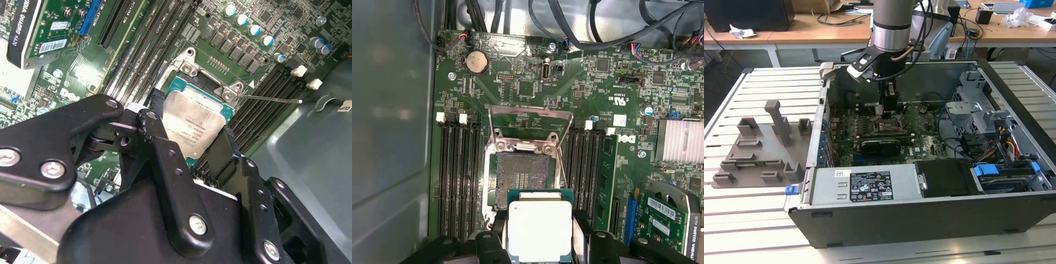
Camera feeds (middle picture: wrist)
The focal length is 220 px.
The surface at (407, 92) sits 16.7 cm from the camera.
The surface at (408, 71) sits 16.6 cm from the camera.
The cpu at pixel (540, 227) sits 14.5 cm from the camera.
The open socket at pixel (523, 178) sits 21.7 cm from the camera.
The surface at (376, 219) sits 13.9 cm from the camera.
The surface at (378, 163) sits 13.7 cm from the camera.
